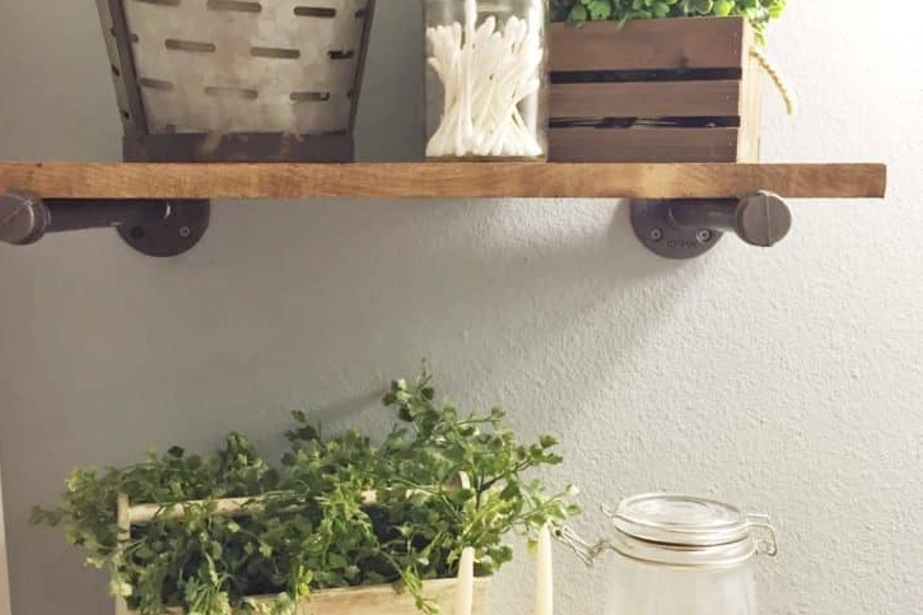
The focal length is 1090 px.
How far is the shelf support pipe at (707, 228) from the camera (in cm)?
80.9
